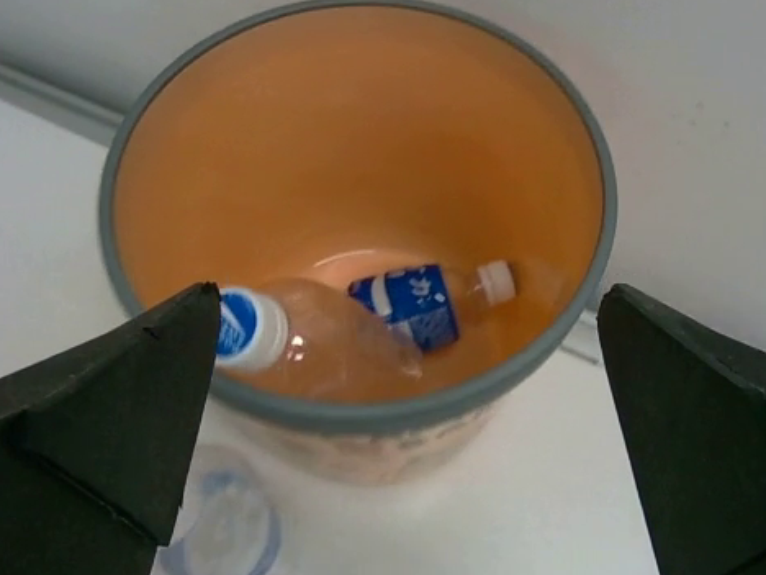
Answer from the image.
Measured left/right from the fingertips, the blue-capped bottle at column 426, row 302 sits 0.8 centimetres right.
The forward distance from the fingertips along the gripper's pointing direction to the blue-capped bottle at column 426, row 302 is 15.9 centimetres.
Measured against the claw, the white cap at column 495, row 274 lies right.
